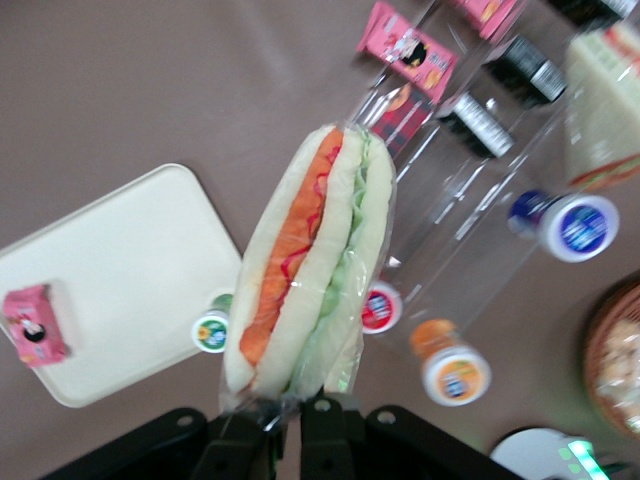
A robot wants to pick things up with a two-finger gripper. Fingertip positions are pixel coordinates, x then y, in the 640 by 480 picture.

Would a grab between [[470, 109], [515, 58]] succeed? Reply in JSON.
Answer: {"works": false, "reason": "finger_hits_object"}

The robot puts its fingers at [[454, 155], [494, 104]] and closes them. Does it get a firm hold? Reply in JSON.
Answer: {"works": true}

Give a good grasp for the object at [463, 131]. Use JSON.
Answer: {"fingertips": [[434, 138], [512, 120]]}

